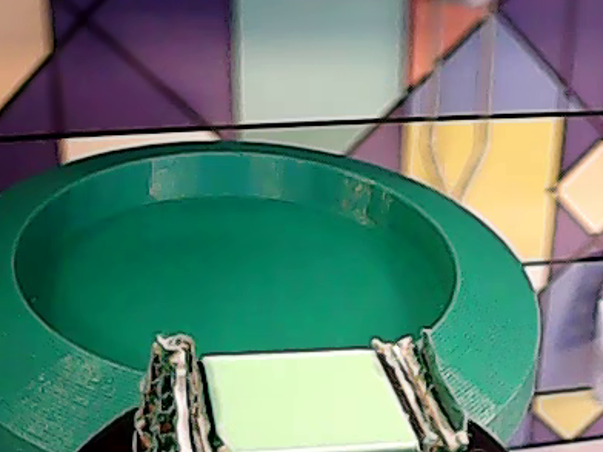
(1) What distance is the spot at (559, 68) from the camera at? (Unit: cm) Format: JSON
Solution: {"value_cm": 35.9}
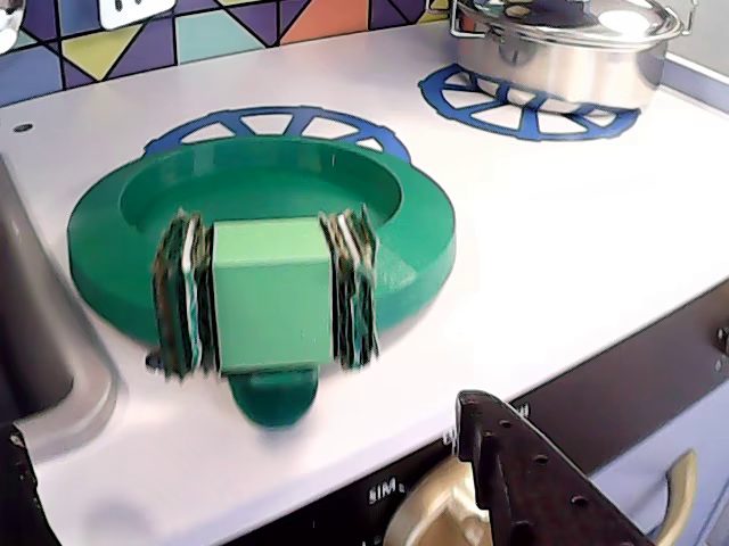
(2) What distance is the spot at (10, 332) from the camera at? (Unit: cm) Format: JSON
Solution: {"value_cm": 18.9}
